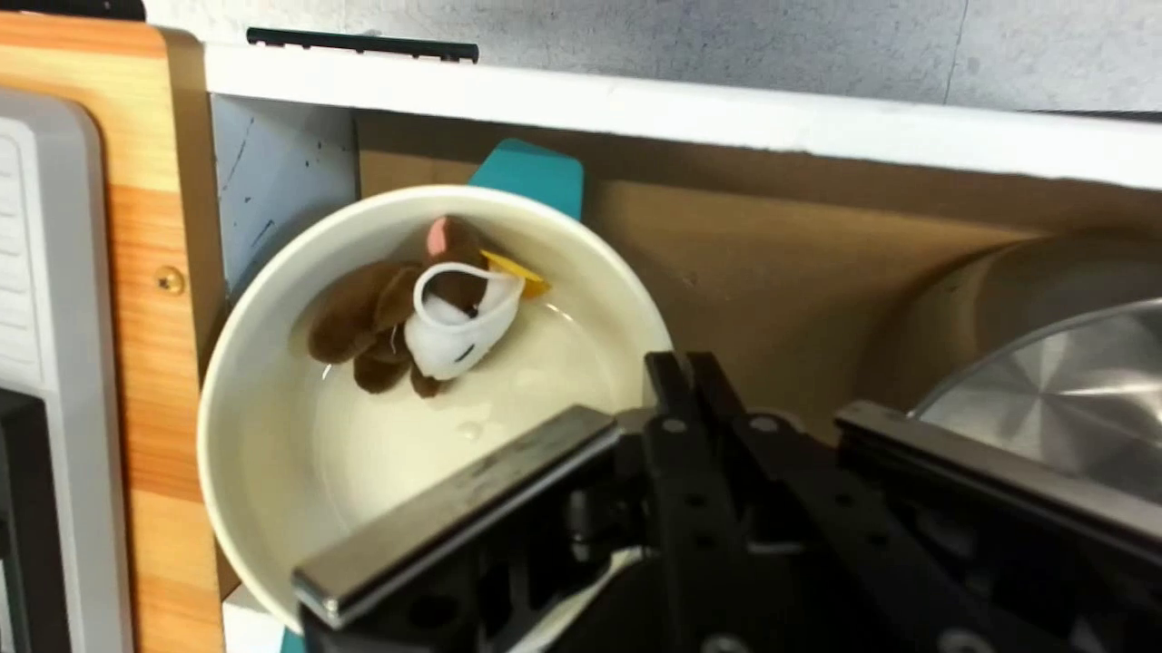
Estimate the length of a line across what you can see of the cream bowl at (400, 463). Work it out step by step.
Physical span ≈ 12.3 cm
Edge pixels: (203, 492), (599, 237)
Span in pixels = sqrt((599 - 203)^2 + (492 - 237)^2) = 471 px
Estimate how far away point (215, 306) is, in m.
0.183
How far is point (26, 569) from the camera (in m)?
0.182
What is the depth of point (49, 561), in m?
0.187
